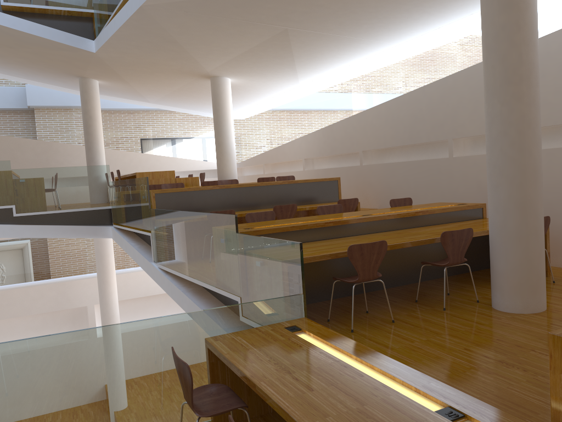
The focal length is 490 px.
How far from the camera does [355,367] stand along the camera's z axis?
8.58ft

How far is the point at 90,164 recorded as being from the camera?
11380 millimetres

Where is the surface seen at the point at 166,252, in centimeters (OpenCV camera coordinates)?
(-150, 54, 637)

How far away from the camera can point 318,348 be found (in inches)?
114

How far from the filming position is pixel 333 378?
8.01ft

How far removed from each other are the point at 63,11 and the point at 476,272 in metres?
8.11

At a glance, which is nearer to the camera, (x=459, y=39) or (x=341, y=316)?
(x=341, y=316)

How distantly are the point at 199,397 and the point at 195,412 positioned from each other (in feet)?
0.79

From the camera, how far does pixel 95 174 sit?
896cm

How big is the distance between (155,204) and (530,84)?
4.94m

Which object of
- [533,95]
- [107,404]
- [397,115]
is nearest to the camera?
[107,404]

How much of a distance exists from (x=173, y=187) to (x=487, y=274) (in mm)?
4993

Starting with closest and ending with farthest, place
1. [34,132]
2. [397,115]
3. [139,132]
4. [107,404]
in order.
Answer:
[107,404] < [397,115] < [34,132] < [139,132]

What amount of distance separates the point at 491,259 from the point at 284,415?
9.14ft

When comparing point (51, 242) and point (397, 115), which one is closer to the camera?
point (397, 115)

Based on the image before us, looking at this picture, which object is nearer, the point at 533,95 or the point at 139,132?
the point at 533,95

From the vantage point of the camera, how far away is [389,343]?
3.54m

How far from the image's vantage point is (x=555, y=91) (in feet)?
18.1

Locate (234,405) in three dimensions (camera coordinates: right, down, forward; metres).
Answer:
(-0.26, 1.09, 2.72)

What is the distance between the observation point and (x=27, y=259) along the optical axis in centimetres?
1270

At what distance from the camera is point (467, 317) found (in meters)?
4.02

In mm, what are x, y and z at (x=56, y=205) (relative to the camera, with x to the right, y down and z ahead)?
(-4012, -93, 8688)

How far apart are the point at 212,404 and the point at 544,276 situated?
2950mm
